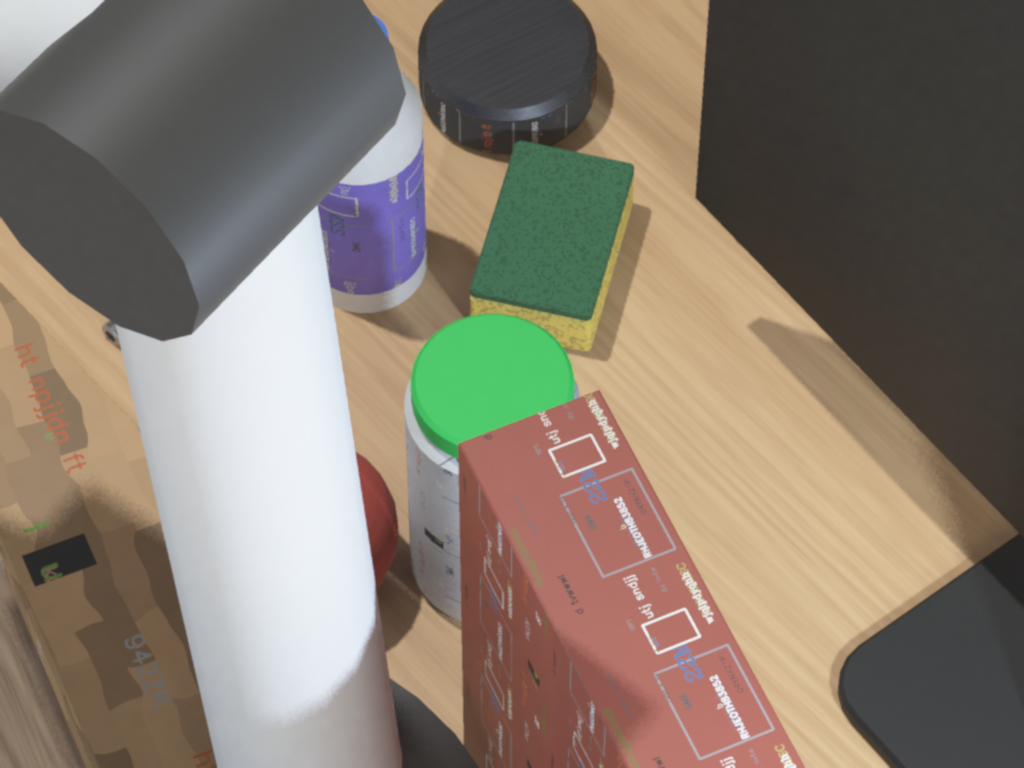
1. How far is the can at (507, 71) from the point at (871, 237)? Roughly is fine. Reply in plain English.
The point at (871, 237) lies at a distance from the can at (507, 71) of about 0.3 meters.
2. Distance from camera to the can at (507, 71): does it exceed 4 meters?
no
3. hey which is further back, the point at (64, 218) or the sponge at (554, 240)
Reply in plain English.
Seen from the camera, of the point at (64, 218) and the sponge at (554, 240) the further one is the sponge at (554, 240).
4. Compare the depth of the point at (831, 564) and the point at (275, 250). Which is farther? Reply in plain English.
As for the point at (831, 564) and the point at (275, 250), the farther away is the point at (831, 564).
